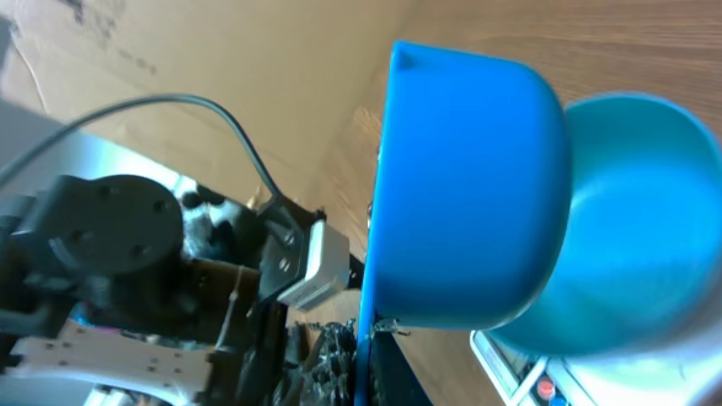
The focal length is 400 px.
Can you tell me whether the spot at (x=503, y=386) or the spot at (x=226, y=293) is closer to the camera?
the spot at (x=226, y=293)

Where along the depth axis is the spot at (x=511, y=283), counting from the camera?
roughly 0.093 metres

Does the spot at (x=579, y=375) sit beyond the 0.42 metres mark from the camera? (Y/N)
N

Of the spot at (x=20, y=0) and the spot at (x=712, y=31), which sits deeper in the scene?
the spot at (x=20, y=0)

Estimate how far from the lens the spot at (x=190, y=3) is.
roughly 0.837 metres

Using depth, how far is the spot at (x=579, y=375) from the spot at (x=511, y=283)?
roughly 0.233 metres

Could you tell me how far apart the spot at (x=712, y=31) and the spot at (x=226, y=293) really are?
roughly 0.425 metres

